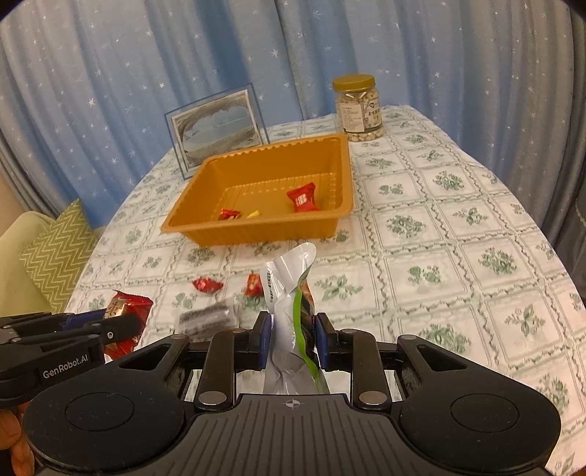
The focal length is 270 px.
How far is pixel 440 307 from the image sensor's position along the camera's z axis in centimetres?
25.0

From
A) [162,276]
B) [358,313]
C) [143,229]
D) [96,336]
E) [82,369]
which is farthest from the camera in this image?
[143,229]

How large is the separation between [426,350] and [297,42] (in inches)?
31.77

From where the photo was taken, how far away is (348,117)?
0.521 meters

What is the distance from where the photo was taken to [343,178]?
0.342 metres

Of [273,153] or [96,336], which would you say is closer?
[96,336]

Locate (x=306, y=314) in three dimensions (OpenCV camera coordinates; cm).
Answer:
(0.6, 2.8, 12.6)

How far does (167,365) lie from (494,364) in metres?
0.264

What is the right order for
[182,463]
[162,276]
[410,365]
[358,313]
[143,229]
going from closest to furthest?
[182,463] < [410,365] < [358,313] < [162,276] < [143,229]

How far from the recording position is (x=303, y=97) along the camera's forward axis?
0.720 metres

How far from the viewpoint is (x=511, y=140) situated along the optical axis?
2.563 ft

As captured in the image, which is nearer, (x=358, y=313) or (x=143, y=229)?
(x=358, y=313)

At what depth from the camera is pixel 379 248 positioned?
330 millimetres

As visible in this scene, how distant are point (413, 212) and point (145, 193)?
626 millimetres

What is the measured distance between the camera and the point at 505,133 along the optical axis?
753mm

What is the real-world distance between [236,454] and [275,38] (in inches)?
32.79

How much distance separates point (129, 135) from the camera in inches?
31.78

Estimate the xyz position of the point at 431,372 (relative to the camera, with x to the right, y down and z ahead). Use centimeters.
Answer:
(3.8, 3.2, 6.2)

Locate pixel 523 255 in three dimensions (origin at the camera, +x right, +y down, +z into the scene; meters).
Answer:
(0.290, 0.003, 0.253)

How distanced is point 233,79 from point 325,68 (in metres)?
0.289

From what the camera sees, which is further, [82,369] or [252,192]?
[252,192]

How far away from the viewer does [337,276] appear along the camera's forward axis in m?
0.314

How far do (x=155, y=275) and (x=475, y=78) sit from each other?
3.381ft
